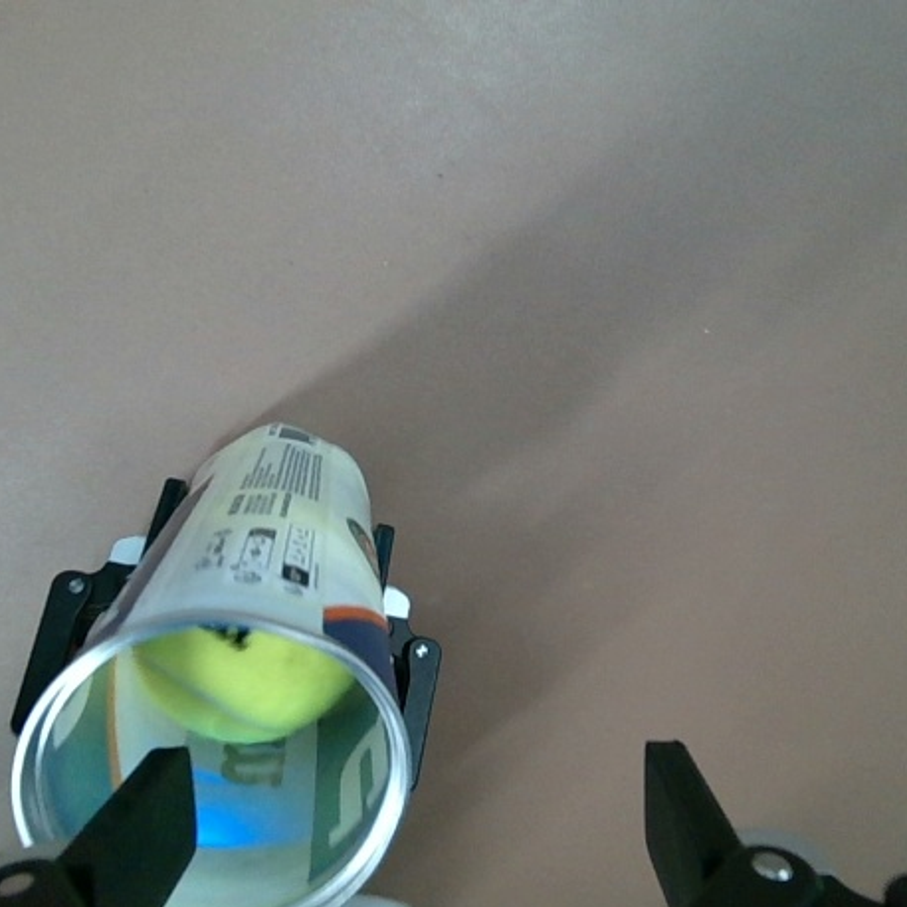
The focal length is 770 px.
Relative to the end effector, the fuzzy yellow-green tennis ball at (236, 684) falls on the left.
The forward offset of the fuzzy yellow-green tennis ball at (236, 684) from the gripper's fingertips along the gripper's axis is 3 centimetres.
